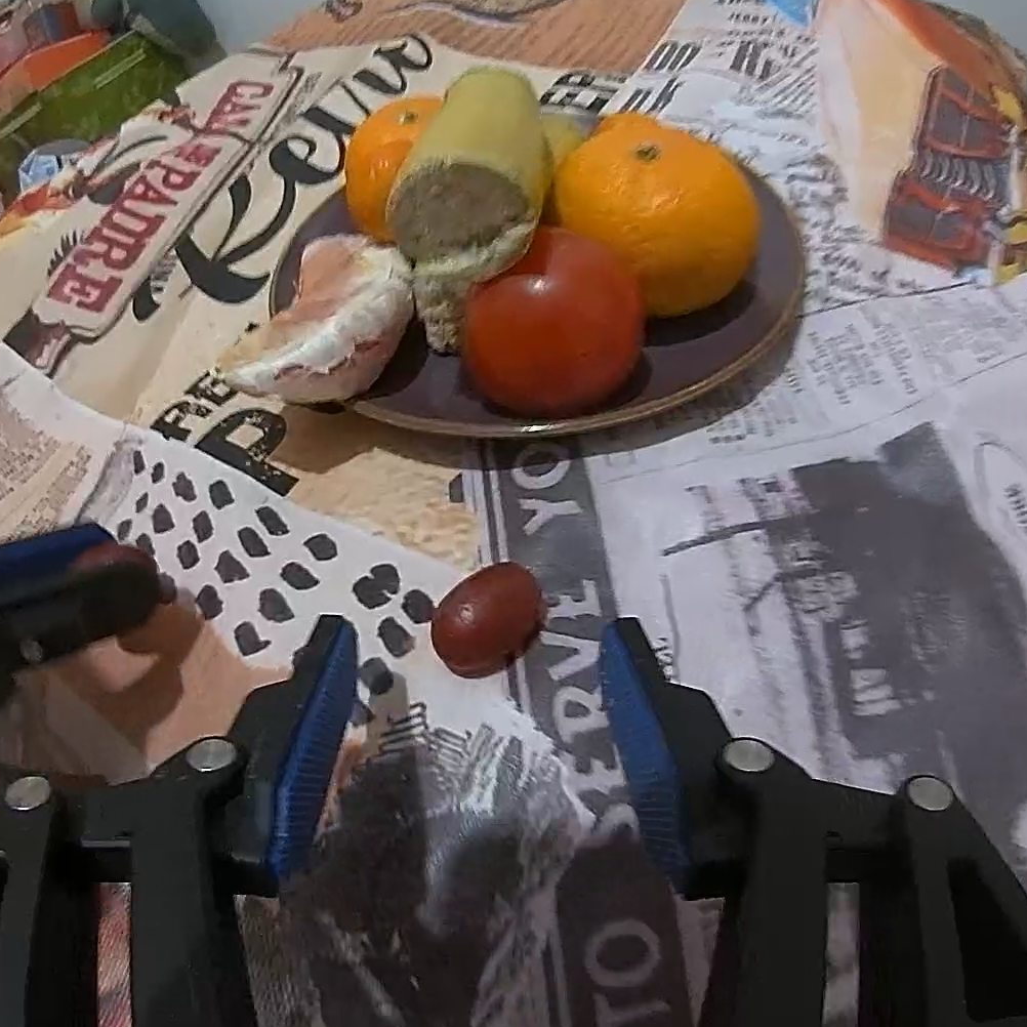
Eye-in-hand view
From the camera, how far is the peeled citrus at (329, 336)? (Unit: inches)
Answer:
Around 6.4 in.
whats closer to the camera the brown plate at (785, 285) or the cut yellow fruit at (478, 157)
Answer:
The cut yellow fruit is nearer.
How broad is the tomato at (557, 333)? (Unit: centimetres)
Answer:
I'd estimate 5.1 cm.
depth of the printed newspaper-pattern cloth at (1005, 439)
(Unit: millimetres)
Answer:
144 mm, roughly.
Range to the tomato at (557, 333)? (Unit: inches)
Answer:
Around 5.8 in.
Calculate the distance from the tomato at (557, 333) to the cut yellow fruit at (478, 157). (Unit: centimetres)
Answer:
4.6 cm
